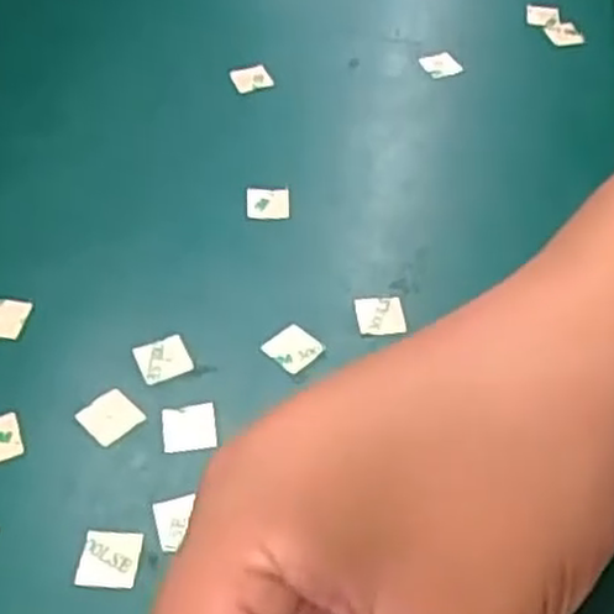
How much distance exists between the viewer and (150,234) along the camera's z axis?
1.109 feet

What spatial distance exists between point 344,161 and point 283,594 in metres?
0.213

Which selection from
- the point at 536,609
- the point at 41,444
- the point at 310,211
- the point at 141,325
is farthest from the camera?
the point at 310,211

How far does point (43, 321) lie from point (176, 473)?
75 millimetres

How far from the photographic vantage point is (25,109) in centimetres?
37.7

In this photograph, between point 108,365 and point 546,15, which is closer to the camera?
point 108,365

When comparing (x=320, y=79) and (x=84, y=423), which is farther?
(x=320, y=79)

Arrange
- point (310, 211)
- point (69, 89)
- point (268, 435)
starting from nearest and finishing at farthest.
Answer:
1. point (268, 435)
2. point (310, 211)
3. point (69, 89)

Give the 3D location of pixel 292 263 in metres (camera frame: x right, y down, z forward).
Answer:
(-0.005, -0.015, 0.327)

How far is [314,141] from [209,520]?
21.2 cm

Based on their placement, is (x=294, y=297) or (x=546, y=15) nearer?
(x=294, y=297)

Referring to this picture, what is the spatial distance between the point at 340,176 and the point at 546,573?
0.696 feet

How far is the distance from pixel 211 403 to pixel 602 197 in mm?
131

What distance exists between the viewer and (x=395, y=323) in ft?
1.016

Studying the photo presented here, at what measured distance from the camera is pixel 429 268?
325mm

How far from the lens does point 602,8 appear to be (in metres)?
0.432

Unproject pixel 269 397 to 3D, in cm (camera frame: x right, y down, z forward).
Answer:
(-1.1, 2.8, 29.2)

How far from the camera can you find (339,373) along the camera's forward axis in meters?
0.207

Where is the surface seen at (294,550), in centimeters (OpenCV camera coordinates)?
(-0.2, 4.7, 18.4)

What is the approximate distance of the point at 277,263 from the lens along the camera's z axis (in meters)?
0.329

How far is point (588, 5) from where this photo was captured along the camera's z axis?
1.422ft

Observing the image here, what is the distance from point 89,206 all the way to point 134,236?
0.070 feet

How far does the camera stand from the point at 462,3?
0.437m
